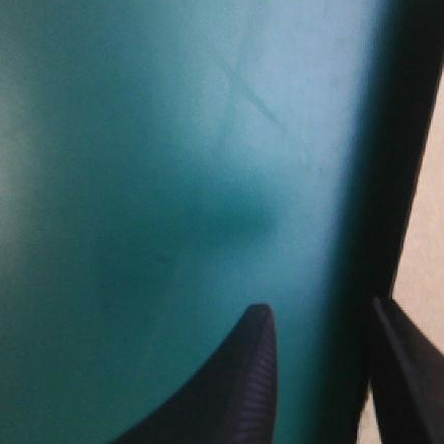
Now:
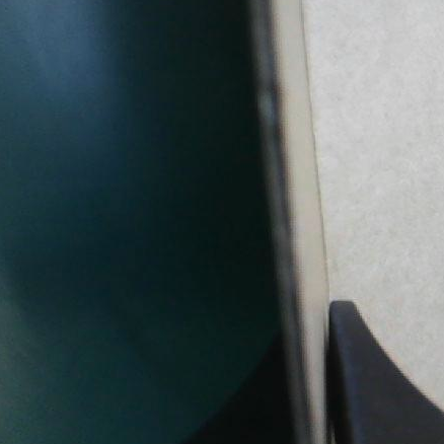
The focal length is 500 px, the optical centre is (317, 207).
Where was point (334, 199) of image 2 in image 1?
out of view
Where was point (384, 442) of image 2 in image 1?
on the gripper
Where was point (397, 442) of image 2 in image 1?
on the gripper
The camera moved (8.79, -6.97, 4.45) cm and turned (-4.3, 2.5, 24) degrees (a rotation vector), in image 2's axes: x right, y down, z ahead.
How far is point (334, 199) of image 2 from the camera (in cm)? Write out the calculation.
Same point in image 1: out of view, so can't triangulate
Depth ≈ 17.7 cm
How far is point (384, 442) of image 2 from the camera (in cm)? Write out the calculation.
Same point in image 1: it moves with the camera, so can't triangulate
Depth ≈ 6.5 cm
